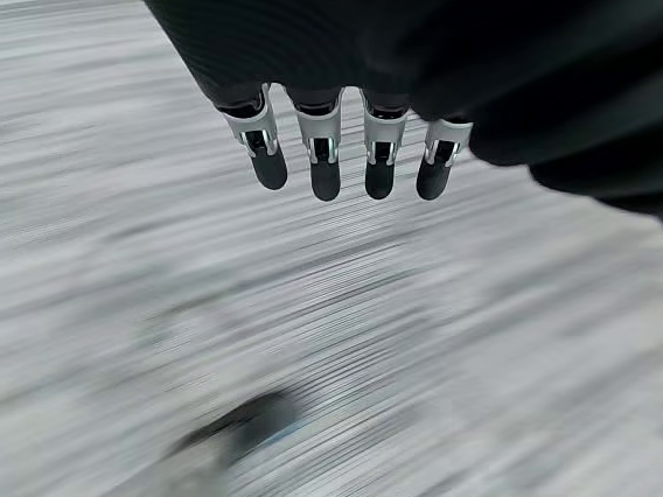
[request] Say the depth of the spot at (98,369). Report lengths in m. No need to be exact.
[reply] approximately 0.49 m
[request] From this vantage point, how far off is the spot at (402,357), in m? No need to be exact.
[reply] approximately 0.57 m
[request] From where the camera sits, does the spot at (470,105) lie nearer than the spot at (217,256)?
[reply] yes
